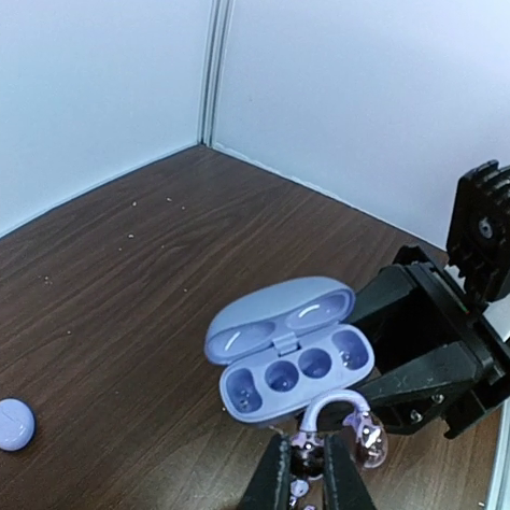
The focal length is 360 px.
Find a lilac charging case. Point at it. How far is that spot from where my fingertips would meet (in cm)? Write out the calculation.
Where the fingertips would meet: pixel (307, 450), depth ≈ 9.3 cm
Lilac charging case: pixel (283, 342), depth ≈ 14.2 cm
Ahead = object depth − fingertip depth = 14.2 − 9.3 = 4.9 cm
Right of the fingertips ≈ -0.9 cm
Down from the fingertips ≈ -2.1 cm
Distance = √(ahead² + right² + down²) = √(4.9² + (-0.9)² + (-2.1)²) = 5.4 cm
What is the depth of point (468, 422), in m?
0.163
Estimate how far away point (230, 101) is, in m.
0.744
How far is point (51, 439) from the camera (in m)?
0.244
